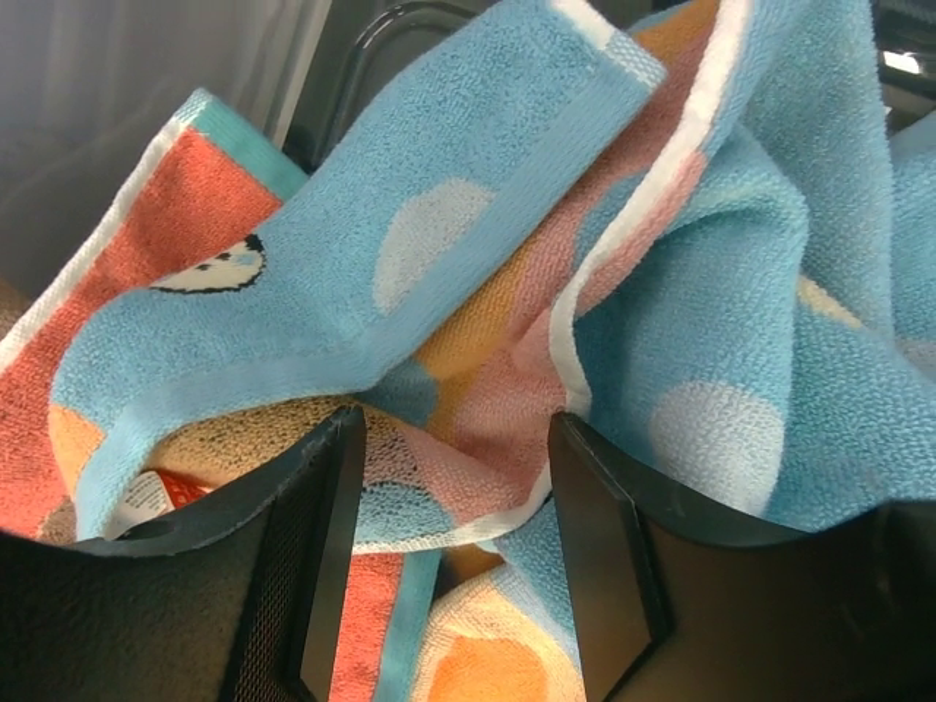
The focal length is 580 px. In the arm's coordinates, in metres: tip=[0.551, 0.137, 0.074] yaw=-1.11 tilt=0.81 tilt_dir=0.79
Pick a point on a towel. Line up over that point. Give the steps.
Towel: pixel (683, 284)
Going straight down, the gripper lands at: (456, 424)
Error right in the picture ≈ 0.054 m
Error up in the picture ≈ 0.036 m
Picture right, in the arm's axes = (cos(yaw), sin(yaw)) = (cos(-1.11), sin(-1.11)) = (0.445, -0.896)
Picture up, in the arm's axes = (-sin(yaw), cos(yaw)) = (0.896, 0.445)
Move = error right * picture right + error up * picture up = 0.054 * (0.445, -0.896) + 0.036 * (0.896, 0.445) = (0.056, -0.032) m
Target = tip + move = (0.551, 0.137) + (0.056, -0.032) = (0.607, 0.105) m
Distance to move = sqrt(0.056^2 + (-0.032)^2) = 0.064 m
Lined up before moving (within 0.02 m)? 0.064 >= 0.02, so no
